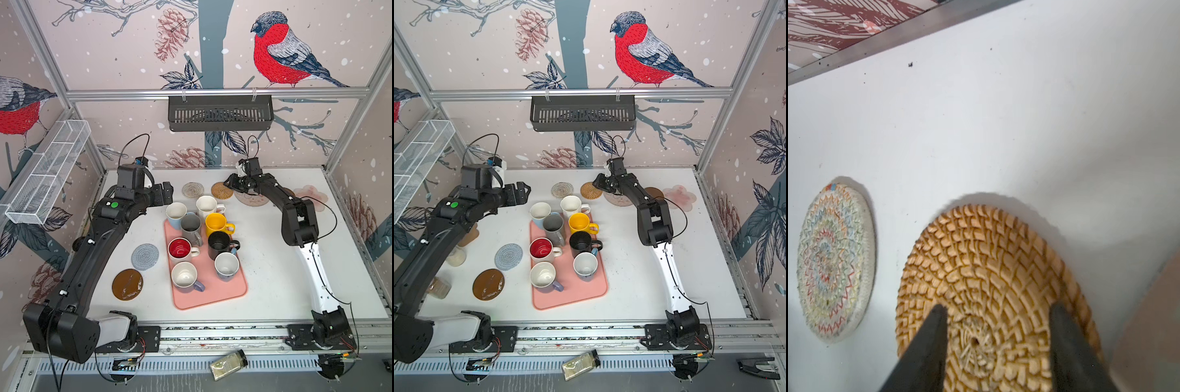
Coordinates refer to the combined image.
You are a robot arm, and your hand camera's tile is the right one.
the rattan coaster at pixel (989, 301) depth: 11.4 cm
